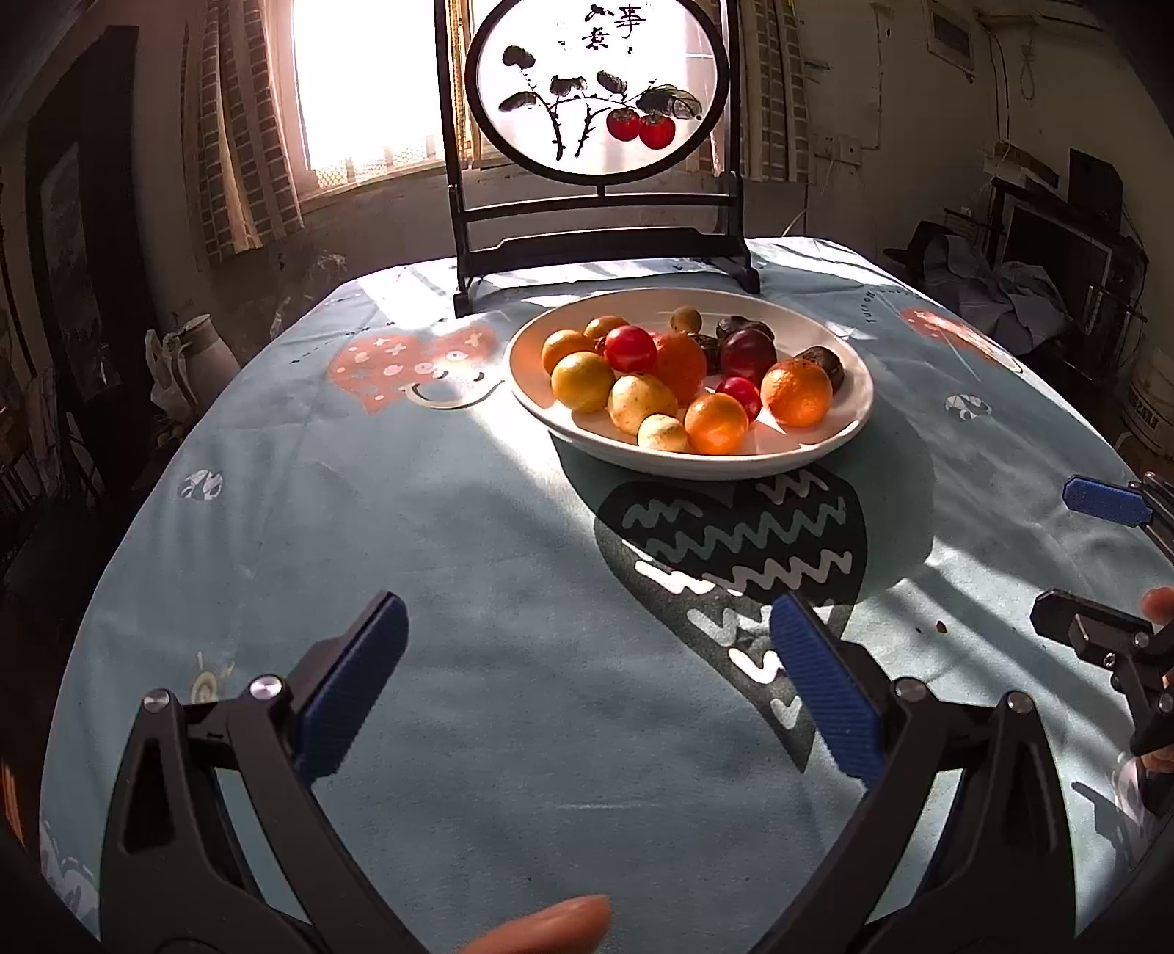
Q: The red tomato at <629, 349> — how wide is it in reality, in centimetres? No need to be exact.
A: 3 centimetres.
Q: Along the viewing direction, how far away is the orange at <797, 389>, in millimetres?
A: 241 millimetres.
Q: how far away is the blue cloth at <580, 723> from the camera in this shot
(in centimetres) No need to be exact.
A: 15 centimetres.
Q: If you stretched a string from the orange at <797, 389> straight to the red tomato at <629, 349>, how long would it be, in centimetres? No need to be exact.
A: 10 centimetres.
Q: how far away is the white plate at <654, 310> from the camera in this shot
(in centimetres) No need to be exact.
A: 39 centimetres.
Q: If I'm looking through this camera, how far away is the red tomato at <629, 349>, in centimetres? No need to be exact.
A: 26 centimetres.
